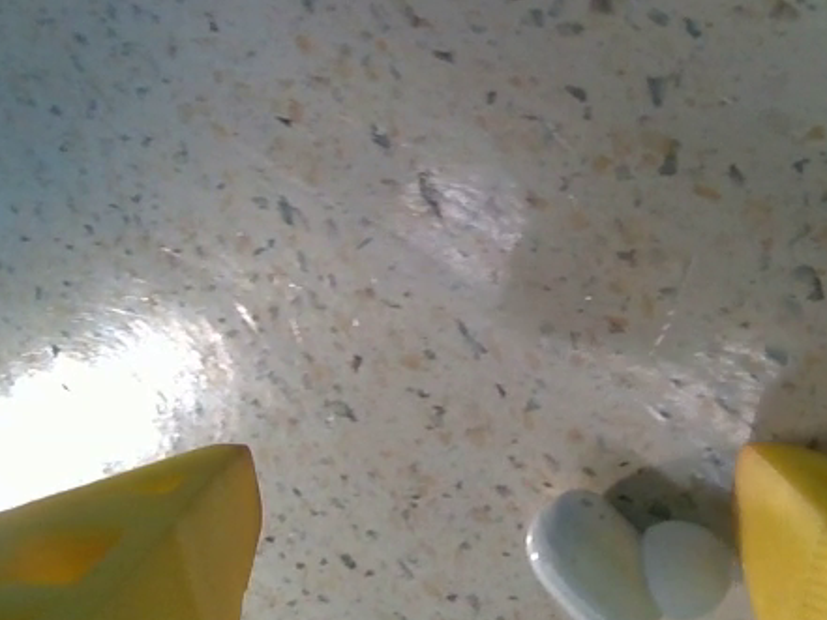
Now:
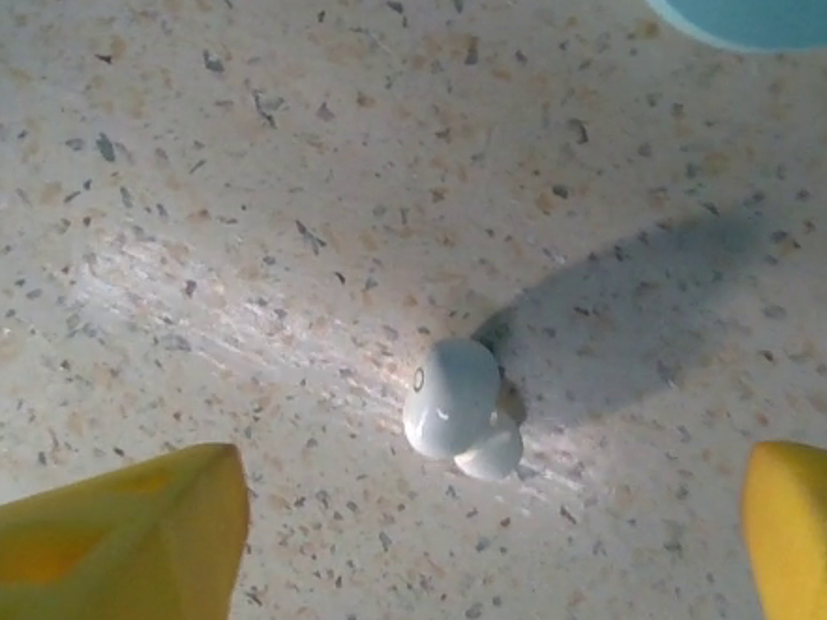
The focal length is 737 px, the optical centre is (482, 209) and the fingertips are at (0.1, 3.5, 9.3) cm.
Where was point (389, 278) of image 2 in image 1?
[553, 404]
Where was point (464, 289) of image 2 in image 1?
[640, 440]
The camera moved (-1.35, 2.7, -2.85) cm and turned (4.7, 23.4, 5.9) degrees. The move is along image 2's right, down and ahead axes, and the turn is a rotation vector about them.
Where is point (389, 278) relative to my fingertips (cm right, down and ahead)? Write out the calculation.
Match in image 1: (553, 404)
Lens distortion: small
Corrected for the turn = (553, 404) rotated by (-4.7, -23.4, -5.9) degrees = (267, 488)
Shift in y = 488 - 278 = 210 px
Pixels from centre = 488 - 209 = 279 px
Depth = (focal length * move down - pixels from centre * move ahead) / shift = (737 * 2.7 - 279 * (-2.85)) / 210 = (1989.9 - (-795.15)) / 210 = 2785.05 / 210 = 13.3 cm
Right of the camera = (x - centre x) * depth / focal length = (389 - 482) * 13.3 / 737 = -1.7 cm
Down from the camera = (y - centre y) * depth / focal length = (278 - 209) * 13.3 / 737 = 1.2 cm
Offset = (right, down, depth) - fingertips = (-1.7, 1.2, 13.3) - (0.1, 3.5, 9.3) = (-1.8, -2.3, 4.0) cm
Between the fingers? no
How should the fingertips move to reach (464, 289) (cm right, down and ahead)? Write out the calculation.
Match in image 1: (640, 440)
Lens distortion: small
Corrected for the turn = (640, 440) rotated by (-4.7, -23.4, -5.9) degrees = (362, 504)
Shift in y = 504 - 289 = 215 px
Pixels from centre = 504 - 209 = 295 px
Depth = (focal length * move down - pixels from centre * move ahead) / shift = (737 * 2.7 - 295 * (-2.85)) / 215 = (1989.9 - (-840.75)) / 215 = 2830.65 / 215 = 13.2 cm
Right of the camera = (x - centre x) * depth / focal length = (464 - 482) * 13.2 / 737 = -0.3 cm
Down from the camera = (y - centre y) * depth / focal length = (289 - 209) * 13.2 / 737 = 1.4 cm
Offset = (right, down, depth) - fingertips = (-0.3, 1.4, 13.2) - (0.1, 3.5, 9.3) = (-0.4, -2.1, 3.9) cm
Between the fingers? no
